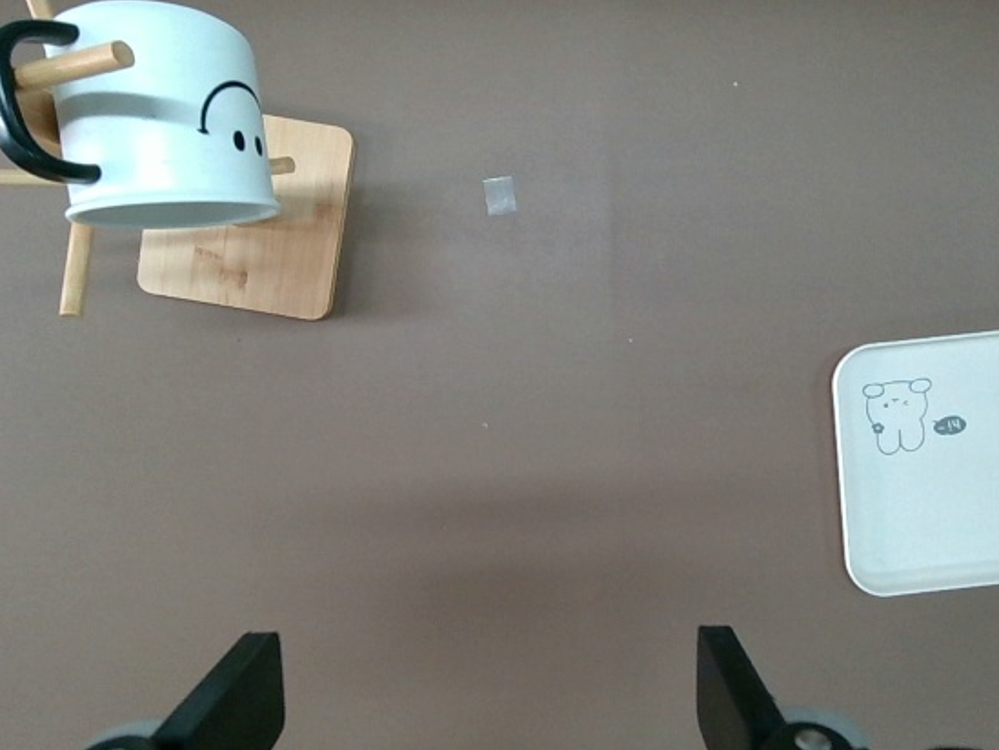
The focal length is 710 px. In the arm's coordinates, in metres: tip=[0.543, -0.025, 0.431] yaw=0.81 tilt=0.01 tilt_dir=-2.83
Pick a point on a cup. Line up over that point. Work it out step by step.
Cup: at (162, 139)
Going straight down, the gripper lands at: (530, 408)
Offset right in the image ≈ -0.148 m
Offset up in the image ≈ 0.155 m
Image right, in the arm's axes = (cos(yaw), sin(yaw)) = (cos(0.81), sin(0.81)) = (0.689, 0.724)
Image up, in the arm's axes = (-sin(yaw), cos(yaw)) = (-0.724, 0.689)
Move = offset right * image right + offset up * image up = -0.148 * (0.689, 0.724) + 0.155 * (-0.724, 0.689) = (-0.214, 0.000) m
New position = tip + move = (0.543, -0.025) + (-0.214, 0.000) = (0.329, -0.025) m
Distance to move = sqrt((-0.214)^2 + 0.000^2) = 0.214 m
Lined up already (within 0.02 m)? 0.214 >= 0.02, so no
